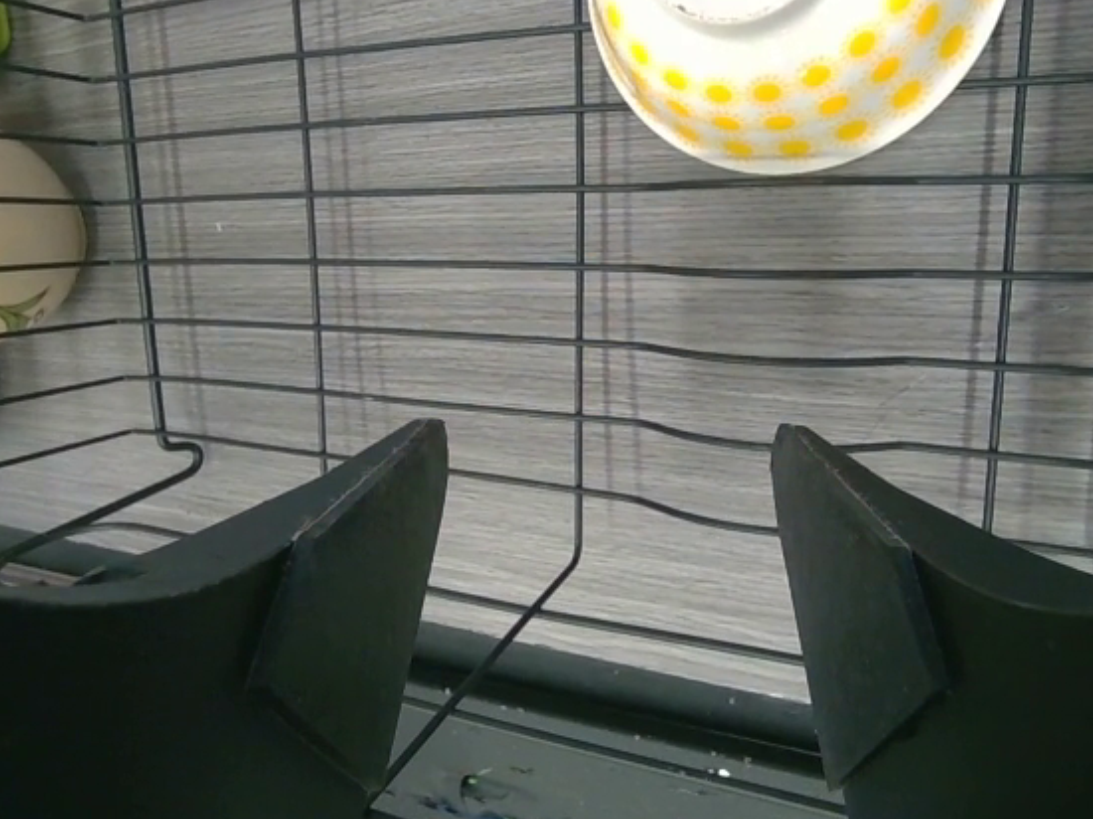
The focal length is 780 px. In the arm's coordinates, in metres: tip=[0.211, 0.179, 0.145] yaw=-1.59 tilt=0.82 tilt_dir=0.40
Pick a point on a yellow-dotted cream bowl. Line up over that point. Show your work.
Yellow-dotted cream bowl: pixel (785, 18)
Spot straight below the gripper: (765, 349)
Error right in the image ≈ 0.019 m
Error up in the image ≈ 0.090 m
Image right, in the arm's axes = (cos(yaw), sin(yaw)) = (cos(-1.59), sin(-1.59)) = (-0.019, -1.000)
Image up, in the arm's axes = (-sin(yaw), cos(yaw)) = (1.000, -0.019)
Move = error right × image right + error up × image up = 0.019 × (-0.019, -1.000) + 0.090 × (1.000, -0.019) = (0.090, -0.021) m
Goal = tip + move = (0.211, 0.179) + (0.090, -0.021) = (0.301, 0.158) m
Distance to move = √(0.090² + (-0.021)²) = 0.092 m
Already lined up (within 0.02 m)? 0.092 ≥ 0.02, so no
